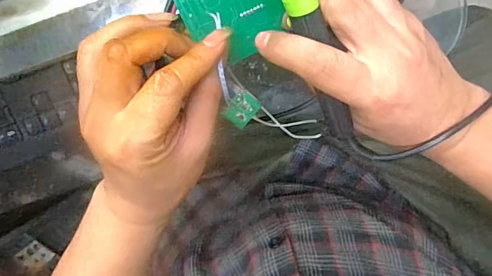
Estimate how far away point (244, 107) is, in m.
0.299
